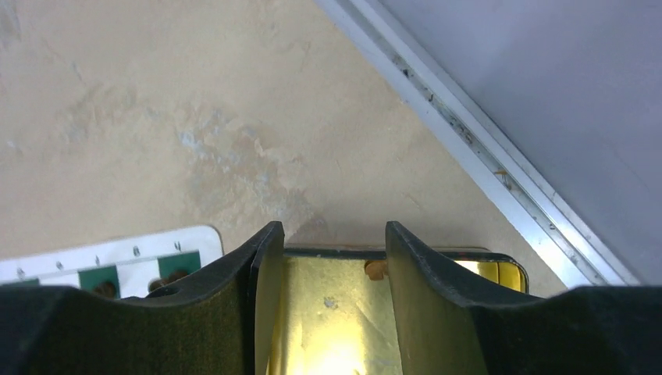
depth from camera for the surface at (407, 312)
10.1 cm.

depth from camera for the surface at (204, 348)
6.1 cm.

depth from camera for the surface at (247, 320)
8.8 cm.

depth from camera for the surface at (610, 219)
24.5 cm.

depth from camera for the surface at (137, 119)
28.8 cm.

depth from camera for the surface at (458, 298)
6.6 cm.

